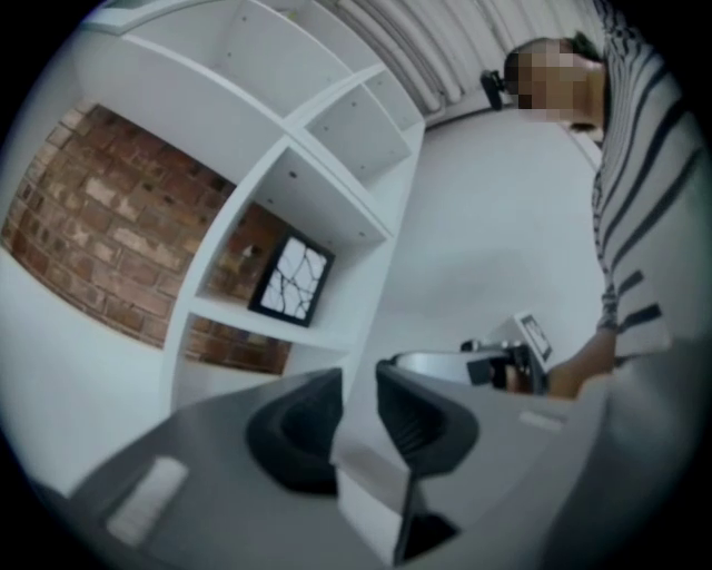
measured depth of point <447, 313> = 52.8 cm
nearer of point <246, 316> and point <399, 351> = point <246, 316>
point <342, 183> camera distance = 25.4 cm
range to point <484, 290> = 46.8 cm
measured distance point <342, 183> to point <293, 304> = 22.2 cm
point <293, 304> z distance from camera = 27.4 cm
